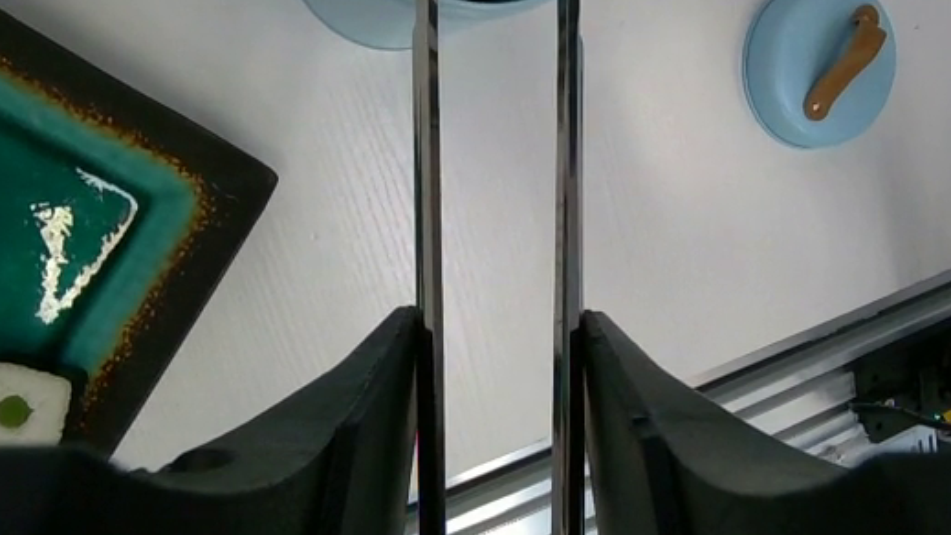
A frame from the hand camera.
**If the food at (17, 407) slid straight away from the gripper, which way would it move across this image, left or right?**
left

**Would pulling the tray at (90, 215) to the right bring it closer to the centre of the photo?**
yes

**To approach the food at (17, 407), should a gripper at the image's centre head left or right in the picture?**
left

